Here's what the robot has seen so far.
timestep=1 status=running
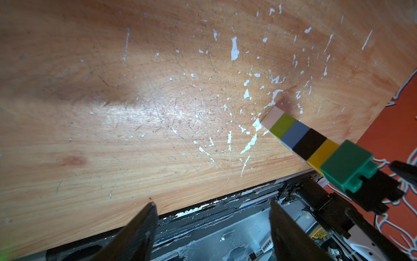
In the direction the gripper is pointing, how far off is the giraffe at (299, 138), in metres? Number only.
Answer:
0.085
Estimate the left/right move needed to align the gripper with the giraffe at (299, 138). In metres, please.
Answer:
0.104 right
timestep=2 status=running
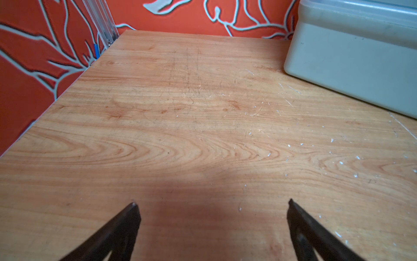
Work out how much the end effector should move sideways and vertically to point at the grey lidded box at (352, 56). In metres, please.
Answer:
0.215 right, 0.076 up
